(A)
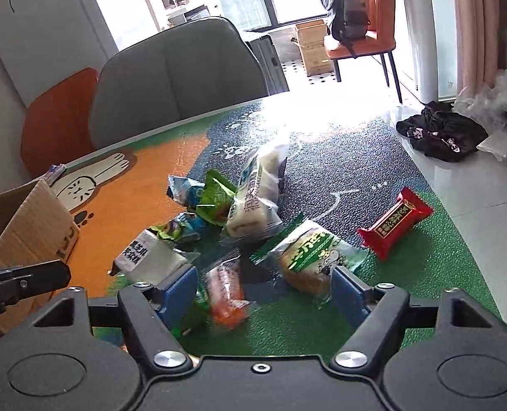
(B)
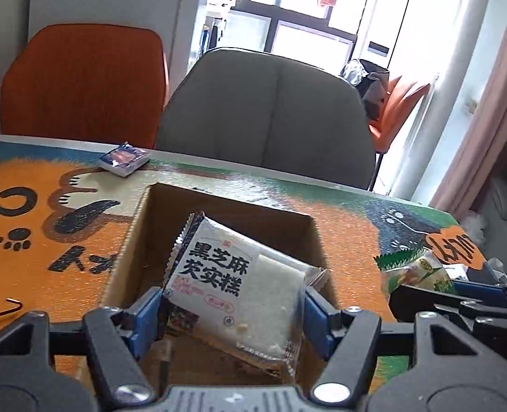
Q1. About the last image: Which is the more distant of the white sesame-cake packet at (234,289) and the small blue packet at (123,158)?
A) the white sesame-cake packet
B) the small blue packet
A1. B

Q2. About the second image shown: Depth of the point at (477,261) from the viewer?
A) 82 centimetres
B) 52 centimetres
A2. B

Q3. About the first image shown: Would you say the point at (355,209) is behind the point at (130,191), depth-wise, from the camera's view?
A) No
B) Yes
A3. A

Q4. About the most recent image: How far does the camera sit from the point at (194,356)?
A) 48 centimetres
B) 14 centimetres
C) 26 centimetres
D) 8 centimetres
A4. C

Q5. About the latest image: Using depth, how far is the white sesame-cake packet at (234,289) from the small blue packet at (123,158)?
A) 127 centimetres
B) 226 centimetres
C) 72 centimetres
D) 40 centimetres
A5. D

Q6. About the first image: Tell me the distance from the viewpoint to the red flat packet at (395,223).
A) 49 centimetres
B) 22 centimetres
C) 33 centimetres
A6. B

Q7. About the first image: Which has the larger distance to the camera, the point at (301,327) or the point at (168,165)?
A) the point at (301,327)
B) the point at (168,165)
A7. B

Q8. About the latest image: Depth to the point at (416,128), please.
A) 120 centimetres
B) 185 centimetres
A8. B

